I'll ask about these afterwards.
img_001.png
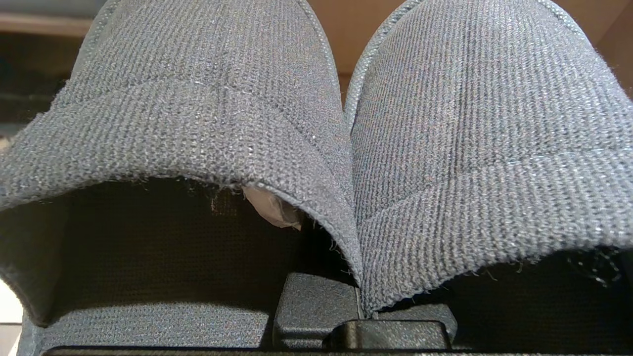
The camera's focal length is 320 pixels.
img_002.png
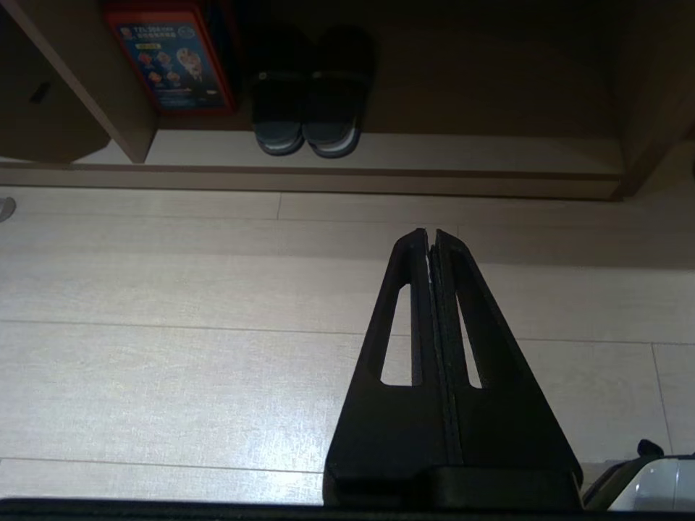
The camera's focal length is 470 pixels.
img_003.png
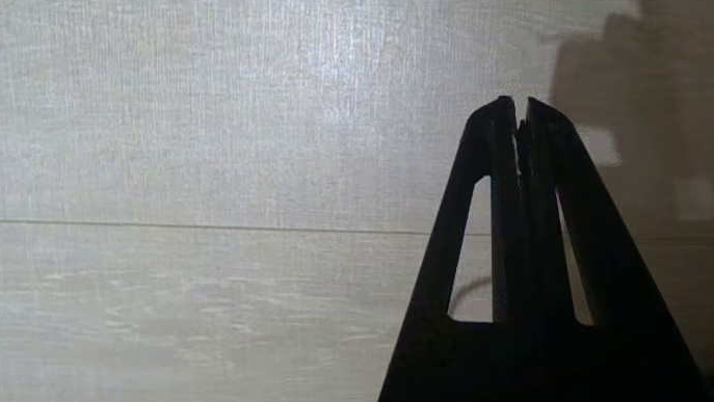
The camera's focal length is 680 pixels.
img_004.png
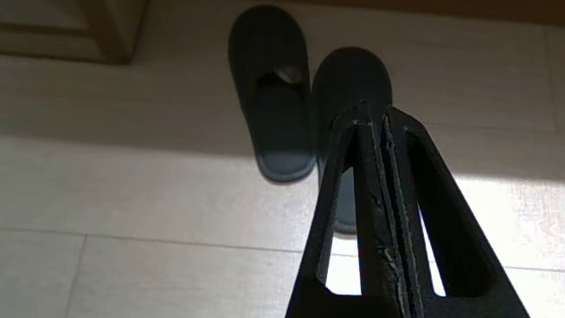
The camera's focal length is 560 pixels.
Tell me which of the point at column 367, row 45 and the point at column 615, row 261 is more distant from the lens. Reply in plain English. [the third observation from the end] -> I think the point at column 367, row 45.
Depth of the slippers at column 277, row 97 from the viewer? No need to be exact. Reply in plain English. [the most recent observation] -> It's roughly 77 cm from the lens.
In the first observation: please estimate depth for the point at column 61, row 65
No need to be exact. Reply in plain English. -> Its depth is about 98 cm.
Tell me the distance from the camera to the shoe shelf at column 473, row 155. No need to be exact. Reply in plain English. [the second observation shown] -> 75 cm.
